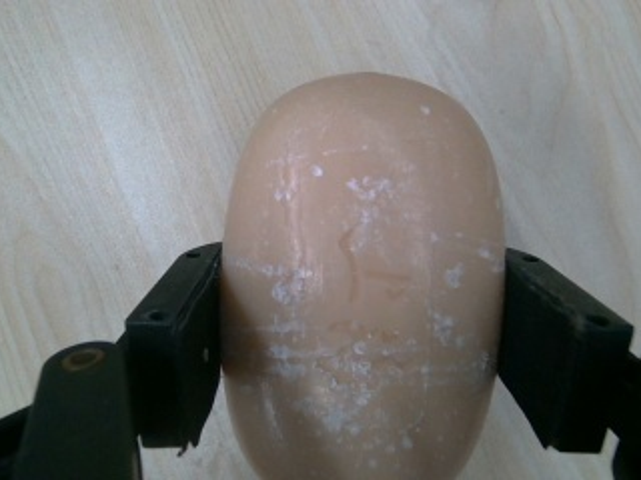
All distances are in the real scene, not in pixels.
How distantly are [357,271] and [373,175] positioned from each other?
1.6 cm

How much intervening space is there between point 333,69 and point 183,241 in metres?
0.08

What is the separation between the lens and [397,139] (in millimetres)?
75

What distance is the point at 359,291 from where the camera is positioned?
0.07 m

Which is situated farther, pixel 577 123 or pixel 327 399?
pixel 577 123

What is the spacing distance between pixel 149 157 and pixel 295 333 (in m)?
0.10

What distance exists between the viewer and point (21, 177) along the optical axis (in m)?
0.14

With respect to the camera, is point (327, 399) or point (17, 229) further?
point (17, 229)

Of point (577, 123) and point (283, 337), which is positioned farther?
point (577, 123)

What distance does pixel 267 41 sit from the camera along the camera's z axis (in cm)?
14.5

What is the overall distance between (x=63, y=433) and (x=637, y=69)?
181 millimetres

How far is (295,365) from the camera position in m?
0.07

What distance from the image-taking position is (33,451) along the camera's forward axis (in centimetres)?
4.8

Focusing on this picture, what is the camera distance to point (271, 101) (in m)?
0.14

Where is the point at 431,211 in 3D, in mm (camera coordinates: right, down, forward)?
(19, -5, 73)

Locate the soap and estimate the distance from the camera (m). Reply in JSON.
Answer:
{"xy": [359, 271], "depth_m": 0.072}

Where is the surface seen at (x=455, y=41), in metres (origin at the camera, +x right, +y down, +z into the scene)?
(0.045, -0.066, 0.144)

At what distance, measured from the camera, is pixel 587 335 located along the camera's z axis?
0.07 meters
